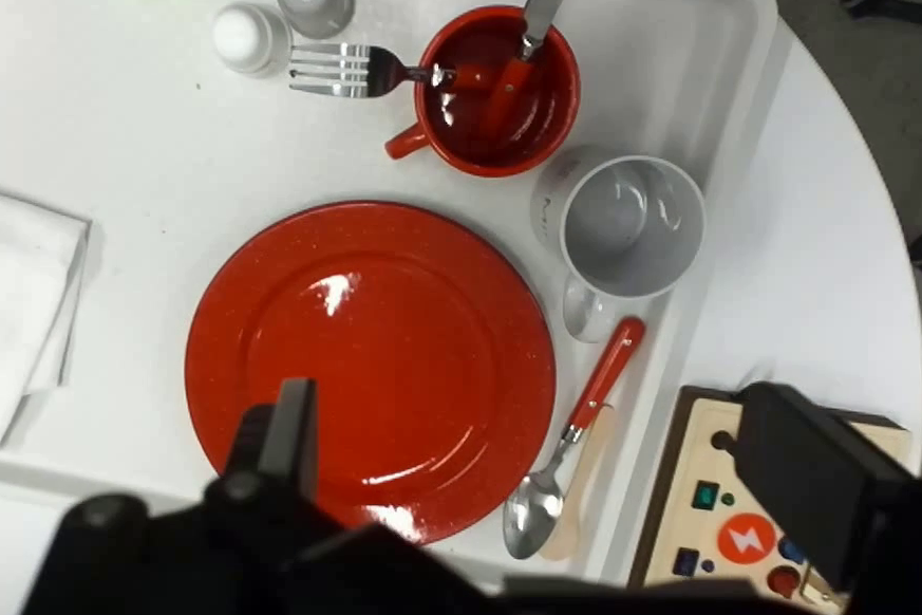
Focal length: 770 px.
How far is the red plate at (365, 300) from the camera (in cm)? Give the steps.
Physical size ≈ 25.2 cm
Edges: (206, 292), (544, 433)
Size in the image = √((544 - 206)² + (433 - 292)²) = 366 px
Distance from the camera = focal length × physical size / size in the image = 770 × 25.2 / 366 = 53.0 cm
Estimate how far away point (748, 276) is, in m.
0.52
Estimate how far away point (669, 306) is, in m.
0.52
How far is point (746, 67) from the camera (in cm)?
47.0
